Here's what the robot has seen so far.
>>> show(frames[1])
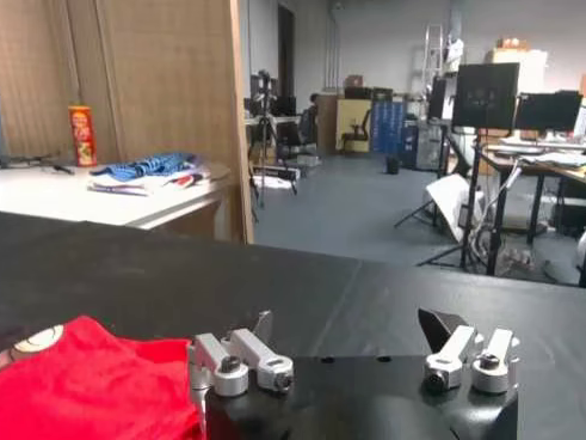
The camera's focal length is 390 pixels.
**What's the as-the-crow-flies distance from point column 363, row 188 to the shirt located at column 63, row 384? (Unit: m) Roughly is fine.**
4.60

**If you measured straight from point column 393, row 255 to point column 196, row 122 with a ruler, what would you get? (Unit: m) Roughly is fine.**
1.73

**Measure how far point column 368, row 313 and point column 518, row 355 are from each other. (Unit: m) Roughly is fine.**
0.17

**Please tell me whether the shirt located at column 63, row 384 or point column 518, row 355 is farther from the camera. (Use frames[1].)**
point column 518, row 355

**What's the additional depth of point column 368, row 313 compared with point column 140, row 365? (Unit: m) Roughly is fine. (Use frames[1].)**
0.13

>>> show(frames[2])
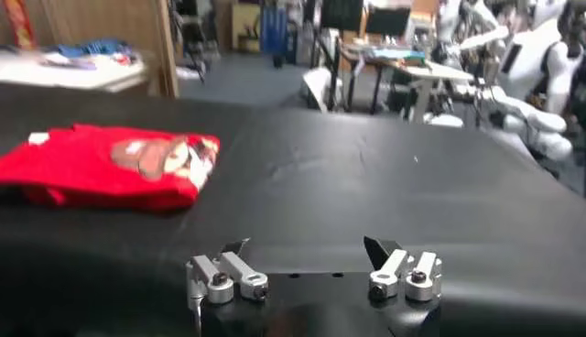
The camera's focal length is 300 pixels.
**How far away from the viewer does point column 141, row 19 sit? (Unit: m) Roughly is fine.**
1.48

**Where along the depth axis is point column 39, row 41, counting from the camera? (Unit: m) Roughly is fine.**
1.49

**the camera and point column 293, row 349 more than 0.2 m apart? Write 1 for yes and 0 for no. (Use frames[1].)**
1

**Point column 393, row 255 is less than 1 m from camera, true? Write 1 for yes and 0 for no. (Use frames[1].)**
0

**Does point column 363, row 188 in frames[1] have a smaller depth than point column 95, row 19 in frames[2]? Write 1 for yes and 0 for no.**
0

